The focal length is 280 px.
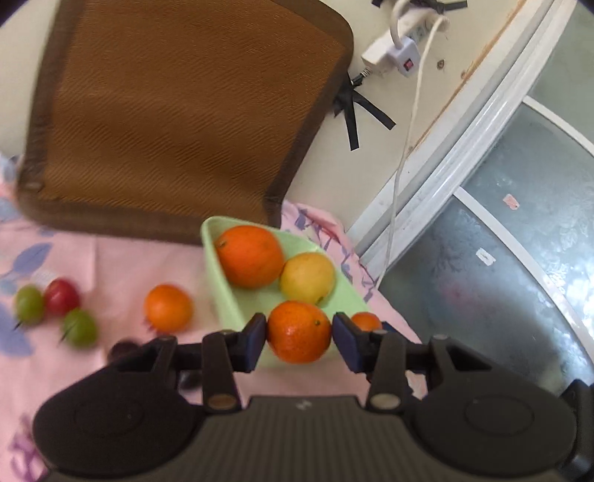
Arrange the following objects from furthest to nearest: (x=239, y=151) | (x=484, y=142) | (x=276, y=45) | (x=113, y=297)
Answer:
(x=484, y=142), (x=239, y=151), (x=276, y=45), (x=113, y=297)

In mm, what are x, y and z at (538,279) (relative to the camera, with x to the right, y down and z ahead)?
(414, 44, 353)

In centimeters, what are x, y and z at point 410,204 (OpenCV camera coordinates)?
(22.8, -10.6, 55.5)

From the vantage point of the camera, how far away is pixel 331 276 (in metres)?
0.30

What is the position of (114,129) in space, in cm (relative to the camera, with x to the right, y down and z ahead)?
(-21.0, -13.9, 23.2)

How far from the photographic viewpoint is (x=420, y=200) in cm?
53.8

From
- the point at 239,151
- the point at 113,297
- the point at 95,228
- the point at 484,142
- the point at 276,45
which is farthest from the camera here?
the point at 484,142

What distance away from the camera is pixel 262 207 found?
41.5 centimetres

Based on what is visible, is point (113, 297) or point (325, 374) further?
point (325, 374)

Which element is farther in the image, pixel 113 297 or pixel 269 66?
pixel 269 66

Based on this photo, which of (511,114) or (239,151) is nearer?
(239,151)

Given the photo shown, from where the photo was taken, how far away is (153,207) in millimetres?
289

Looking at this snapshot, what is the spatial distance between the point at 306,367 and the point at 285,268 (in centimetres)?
10.6

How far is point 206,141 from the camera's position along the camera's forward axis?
0.30 meters

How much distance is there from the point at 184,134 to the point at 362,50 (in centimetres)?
27.5

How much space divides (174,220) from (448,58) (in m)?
0.57

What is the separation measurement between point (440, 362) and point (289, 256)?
0.29 meters

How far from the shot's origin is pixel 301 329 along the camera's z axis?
12.6 cm

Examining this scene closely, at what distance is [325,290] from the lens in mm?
297

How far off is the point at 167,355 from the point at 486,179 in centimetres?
57.1

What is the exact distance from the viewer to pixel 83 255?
7.42 inches

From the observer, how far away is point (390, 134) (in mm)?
479

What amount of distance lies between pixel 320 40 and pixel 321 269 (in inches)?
11.23
